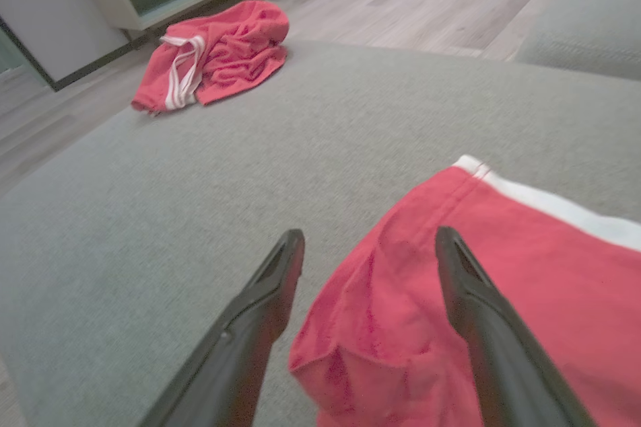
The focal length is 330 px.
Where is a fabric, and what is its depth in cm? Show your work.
Pixel: (219, 54)
Edges: (142, 80), (287, 32)
Apparent span = √((287 - 142)² + (80 - 32)²) = 153 px
True span ≈ 19.2 cm
Distance from the camera = focal length × true span / apparent span = 330 × 19.2 / 153 = 41.4 cm
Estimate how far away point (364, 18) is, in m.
1.511
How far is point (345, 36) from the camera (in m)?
1.413
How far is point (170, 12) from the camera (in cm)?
162.9
